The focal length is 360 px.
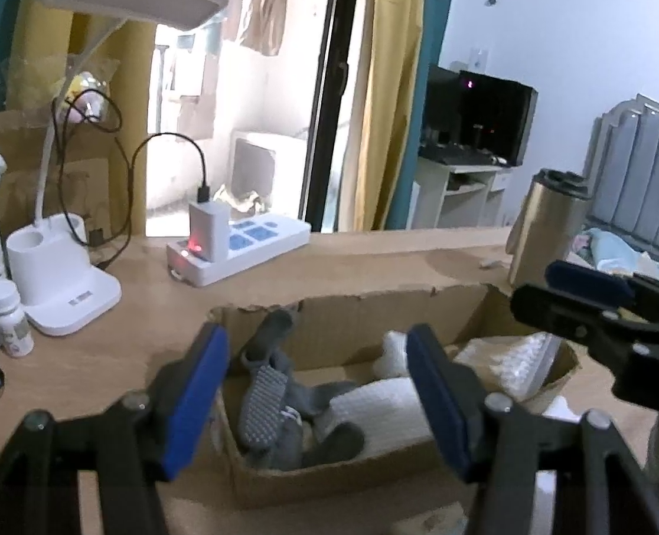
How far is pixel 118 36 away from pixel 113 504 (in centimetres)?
53.6

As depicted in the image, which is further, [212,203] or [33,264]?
[212,203]

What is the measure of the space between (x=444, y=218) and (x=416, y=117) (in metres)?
0.58

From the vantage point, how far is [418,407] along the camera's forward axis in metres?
0.20

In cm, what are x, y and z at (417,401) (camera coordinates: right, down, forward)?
(5.3, 8.1, 20.3)

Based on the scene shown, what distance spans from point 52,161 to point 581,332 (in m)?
0.42

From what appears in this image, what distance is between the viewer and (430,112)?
157.6 centimetres

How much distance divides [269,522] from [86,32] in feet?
1.98

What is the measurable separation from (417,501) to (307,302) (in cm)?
16.0

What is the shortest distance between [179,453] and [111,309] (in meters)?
0.29

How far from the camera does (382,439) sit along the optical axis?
0.20 meters

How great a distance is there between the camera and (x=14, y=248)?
234 mm

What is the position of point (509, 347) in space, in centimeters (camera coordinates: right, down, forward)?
(14.0, 6.4, 25.3)

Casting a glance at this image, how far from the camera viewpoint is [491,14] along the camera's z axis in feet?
5.37

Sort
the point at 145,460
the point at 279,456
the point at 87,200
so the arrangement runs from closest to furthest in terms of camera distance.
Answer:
1. the point at 145,460
2. the point at 279,456
3. the point at 87,200

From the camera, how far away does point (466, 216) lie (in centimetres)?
165.3

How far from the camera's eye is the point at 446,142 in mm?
1731

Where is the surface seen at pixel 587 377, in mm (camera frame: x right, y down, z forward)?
(280, 124, 307)

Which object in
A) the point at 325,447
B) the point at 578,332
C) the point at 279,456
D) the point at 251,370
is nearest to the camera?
the point at 578,332

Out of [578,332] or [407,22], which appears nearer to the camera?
[578,332]

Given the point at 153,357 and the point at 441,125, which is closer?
the point at 153,357

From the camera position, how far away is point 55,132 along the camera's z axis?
0.704 ft

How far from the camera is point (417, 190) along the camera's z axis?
1355 millimetres
